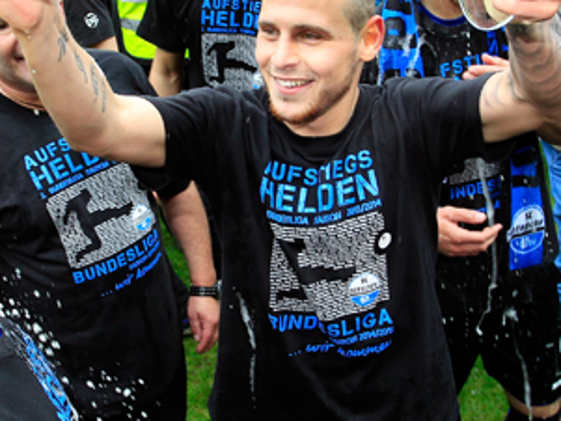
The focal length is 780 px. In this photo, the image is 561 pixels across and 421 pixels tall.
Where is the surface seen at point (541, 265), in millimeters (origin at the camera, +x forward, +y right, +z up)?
(2777, 895, -187)

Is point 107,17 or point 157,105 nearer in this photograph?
point 157,105

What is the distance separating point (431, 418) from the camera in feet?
6.95

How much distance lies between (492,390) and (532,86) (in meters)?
2.50

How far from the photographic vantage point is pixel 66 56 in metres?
1.66

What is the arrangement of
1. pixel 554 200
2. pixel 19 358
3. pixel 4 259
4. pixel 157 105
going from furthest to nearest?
pixel 554 200, pixel 4 259, pixel 157 105, pixel 19 358

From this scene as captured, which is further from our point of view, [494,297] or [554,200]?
[554,200]

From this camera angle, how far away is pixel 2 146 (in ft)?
7.74

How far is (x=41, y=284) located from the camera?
245cm

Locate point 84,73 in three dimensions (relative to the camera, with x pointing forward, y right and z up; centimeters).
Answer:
(173, -45, 31)

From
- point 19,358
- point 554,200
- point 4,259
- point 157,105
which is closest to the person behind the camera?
point 19,358

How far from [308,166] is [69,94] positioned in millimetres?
649

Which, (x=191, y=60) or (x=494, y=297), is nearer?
(x=494, y=297)

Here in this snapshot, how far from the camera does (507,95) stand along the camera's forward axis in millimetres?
1908

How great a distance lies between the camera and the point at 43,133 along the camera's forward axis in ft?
7.85

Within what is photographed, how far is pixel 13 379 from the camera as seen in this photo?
4.96ft

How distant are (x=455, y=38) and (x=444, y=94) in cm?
74

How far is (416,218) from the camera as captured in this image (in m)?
2.05

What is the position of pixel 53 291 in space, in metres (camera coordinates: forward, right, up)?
(2.46, -0.73, -0.26)

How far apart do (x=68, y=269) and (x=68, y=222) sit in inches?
5.9

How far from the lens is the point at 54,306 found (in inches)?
97.5

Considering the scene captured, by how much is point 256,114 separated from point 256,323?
57cm

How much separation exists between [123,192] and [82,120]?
0.80 meters
